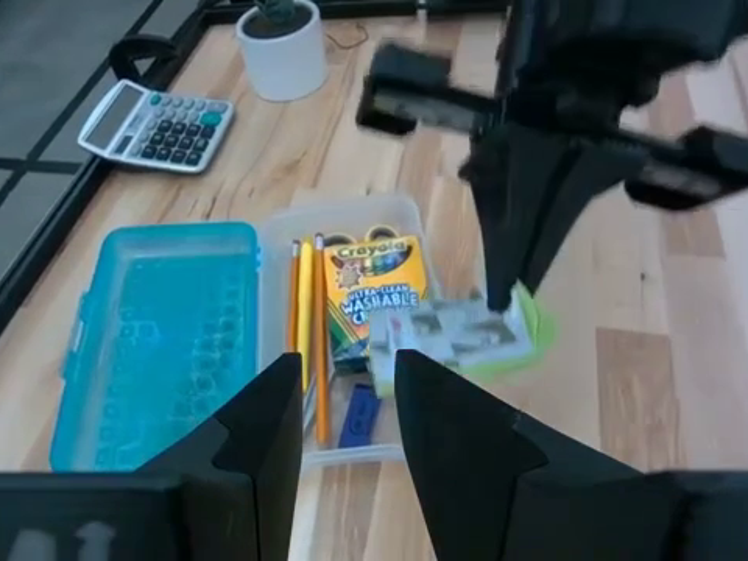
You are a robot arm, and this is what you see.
Query: Does aligning the hand with the crayon packet at pixel 376,281 involve moving right? Return a boolean.
Result: true
Query: Depth reading at the crayon packet at pixel 376,281, in cm? Reply in plain English.
Result: The depth of the crayon packet at pixel 376,281 is 37.1 centimetres.
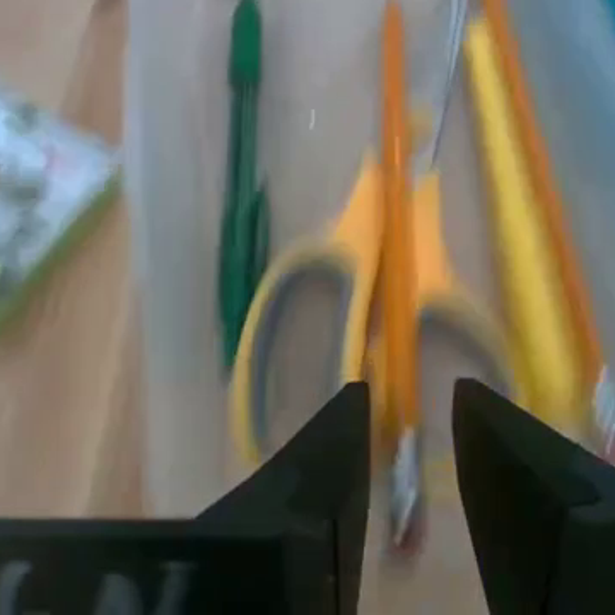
Query: Does aligning the hand with the scissors at pixel 318,308 involve moving right? Return a boolean.
Result: false
Query: Depth reading at the scissors at pixel 318,308, in cm? Reply in plain English.
Result: The depth of the scissors at pixel 318,308 is 15.9 centimetres.
